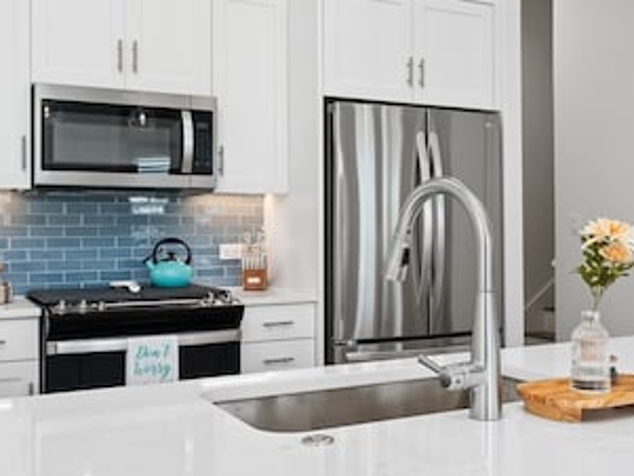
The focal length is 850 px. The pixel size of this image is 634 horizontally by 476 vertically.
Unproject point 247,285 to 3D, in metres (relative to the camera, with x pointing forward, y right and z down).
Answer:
(3.89, -0.31, 0.21)

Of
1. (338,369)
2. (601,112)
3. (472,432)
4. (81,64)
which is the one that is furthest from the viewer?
(601,112)

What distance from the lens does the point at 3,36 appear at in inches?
132

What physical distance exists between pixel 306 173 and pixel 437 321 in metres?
0.87

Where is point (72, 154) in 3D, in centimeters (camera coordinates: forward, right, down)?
(343, -96, -33)

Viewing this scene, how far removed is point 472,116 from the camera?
3891mm

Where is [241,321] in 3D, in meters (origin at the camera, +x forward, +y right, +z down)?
(3.43, -0.30, 0.33)

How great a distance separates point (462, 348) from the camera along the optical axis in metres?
3.88

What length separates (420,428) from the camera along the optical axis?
1.34 meters

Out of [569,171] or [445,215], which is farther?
[569,171]

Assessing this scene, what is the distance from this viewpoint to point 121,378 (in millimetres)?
3194

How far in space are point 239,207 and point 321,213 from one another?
62 centimetres

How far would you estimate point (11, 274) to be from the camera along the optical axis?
3659mm

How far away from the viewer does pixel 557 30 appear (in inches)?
200

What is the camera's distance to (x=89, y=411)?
1.46 metres

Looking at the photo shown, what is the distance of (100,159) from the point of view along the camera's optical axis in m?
3.48

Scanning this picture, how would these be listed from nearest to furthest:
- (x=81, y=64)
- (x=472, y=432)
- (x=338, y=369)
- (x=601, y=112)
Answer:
1. (x=472, y=432)
2. (x=338, y=369)
3. (x=81, y=64)
4. (x=601, y=112)

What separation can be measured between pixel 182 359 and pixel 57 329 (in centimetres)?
47

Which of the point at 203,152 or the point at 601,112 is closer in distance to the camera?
the point at 203,152

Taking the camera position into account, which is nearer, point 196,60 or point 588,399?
point 588,399

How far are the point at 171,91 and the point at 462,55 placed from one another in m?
1.34

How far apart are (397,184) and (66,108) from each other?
138 centimetres

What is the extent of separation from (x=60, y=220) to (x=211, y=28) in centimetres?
105
